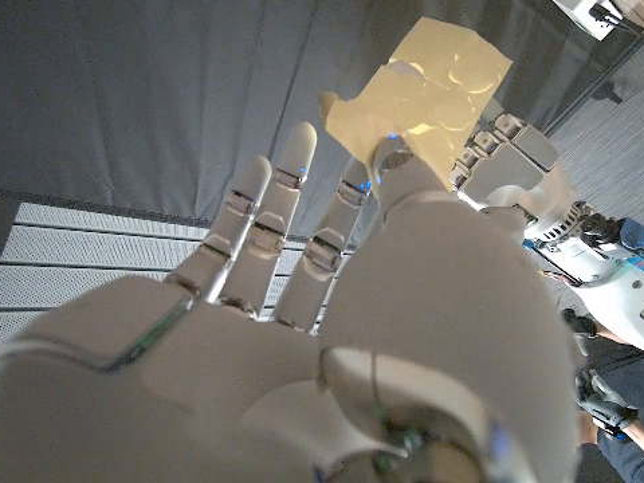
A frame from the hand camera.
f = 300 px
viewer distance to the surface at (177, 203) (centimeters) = 84
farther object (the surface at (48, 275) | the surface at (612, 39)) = surface at (48, 275)
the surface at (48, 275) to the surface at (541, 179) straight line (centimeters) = 177
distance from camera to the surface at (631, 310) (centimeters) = 31
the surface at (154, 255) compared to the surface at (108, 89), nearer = surface at (108, 89)
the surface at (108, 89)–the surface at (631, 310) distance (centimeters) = 86
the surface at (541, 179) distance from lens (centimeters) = 31
